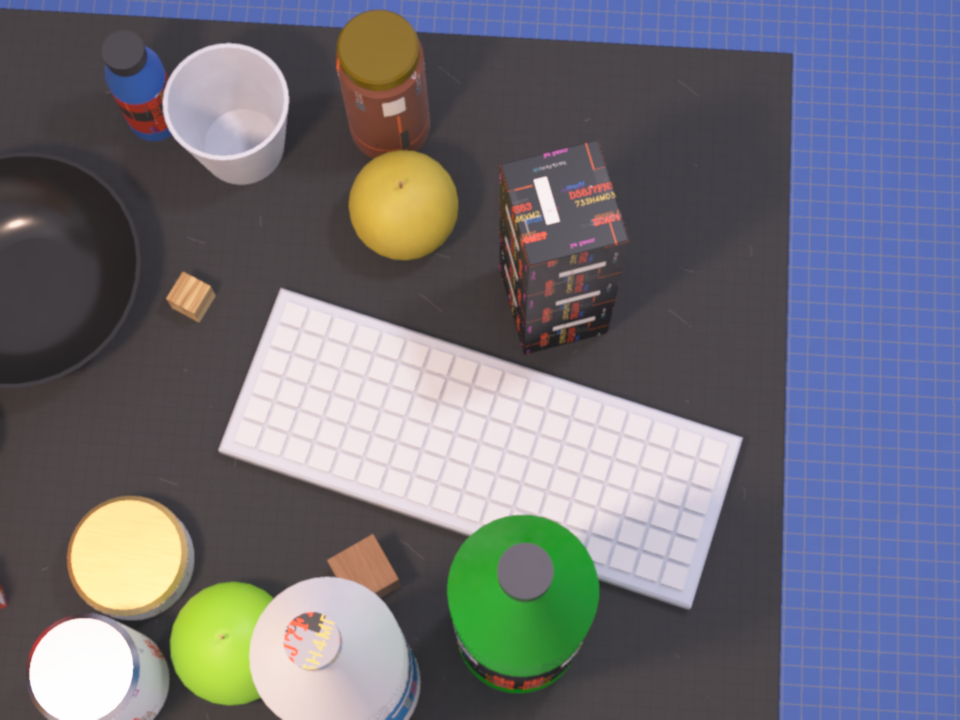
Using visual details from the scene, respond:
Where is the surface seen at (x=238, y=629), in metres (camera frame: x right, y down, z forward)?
(-0.162, 0.180, 1.127)

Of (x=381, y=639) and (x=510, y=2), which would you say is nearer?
(x=381, y=639)

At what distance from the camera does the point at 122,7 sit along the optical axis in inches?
93.10

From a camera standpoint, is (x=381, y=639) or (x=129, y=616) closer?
(x=381, y=639)

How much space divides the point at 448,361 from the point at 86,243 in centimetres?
29.1

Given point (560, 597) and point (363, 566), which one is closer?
point (560, 597)

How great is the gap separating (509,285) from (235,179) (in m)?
0.23

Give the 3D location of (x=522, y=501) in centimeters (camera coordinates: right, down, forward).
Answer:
(3.0, 10.1, 120.7)

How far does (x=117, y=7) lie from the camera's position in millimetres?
2365

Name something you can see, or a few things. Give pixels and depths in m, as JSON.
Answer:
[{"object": "can", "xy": [130, 558], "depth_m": 1.181}]

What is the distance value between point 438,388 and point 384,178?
15.7cm

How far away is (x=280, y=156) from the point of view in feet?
4.21

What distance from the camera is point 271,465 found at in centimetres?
121.9

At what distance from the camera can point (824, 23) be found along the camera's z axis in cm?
234.8

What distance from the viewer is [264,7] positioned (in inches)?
93.01

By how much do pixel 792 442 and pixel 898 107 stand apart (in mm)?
499

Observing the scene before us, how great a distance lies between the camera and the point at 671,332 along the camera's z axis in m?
1.26

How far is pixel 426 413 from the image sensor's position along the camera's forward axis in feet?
4.02
